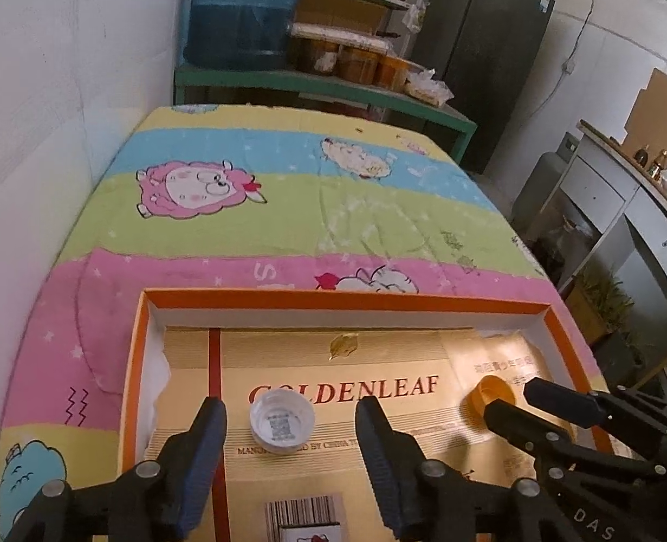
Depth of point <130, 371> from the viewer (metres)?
Approx. 0.115 meters.
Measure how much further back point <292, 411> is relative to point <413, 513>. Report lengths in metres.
Approx. 0.082 meters.
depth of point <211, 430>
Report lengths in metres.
Approx. 0.090 meters.
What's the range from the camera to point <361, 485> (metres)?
Approx. 0.132 meters.
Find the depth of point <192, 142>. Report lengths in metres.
Approx. 0.351 meters.
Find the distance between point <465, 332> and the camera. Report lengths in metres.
Approx. 0.229 meters.
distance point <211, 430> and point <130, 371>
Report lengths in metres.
Approx. 0.054 meters.
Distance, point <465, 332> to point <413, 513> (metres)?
Approx. 0.186 meters.
